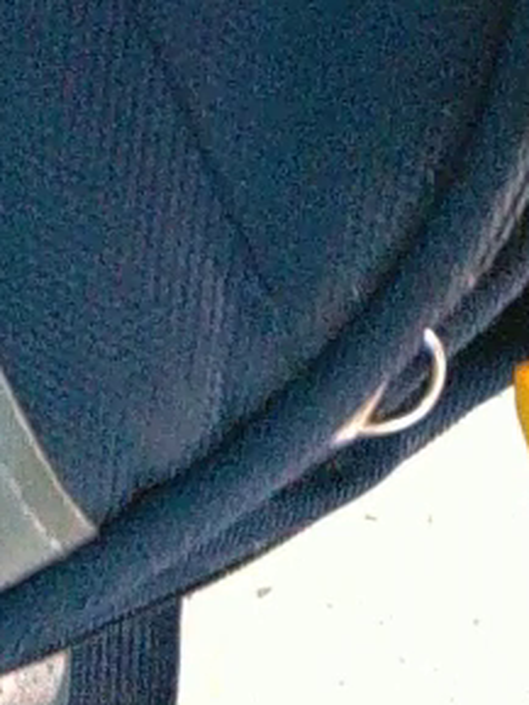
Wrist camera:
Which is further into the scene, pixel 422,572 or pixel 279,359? pixel 422,572
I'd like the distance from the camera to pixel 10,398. 7.3 cm
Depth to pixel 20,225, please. 7.0 cm
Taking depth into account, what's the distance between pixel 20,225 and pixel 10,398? 1.3 cm
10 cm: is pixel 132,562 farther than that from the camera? no
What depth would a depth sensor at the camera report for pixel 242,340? 7.3 cm
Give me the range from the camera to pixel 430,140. 7.2 cm
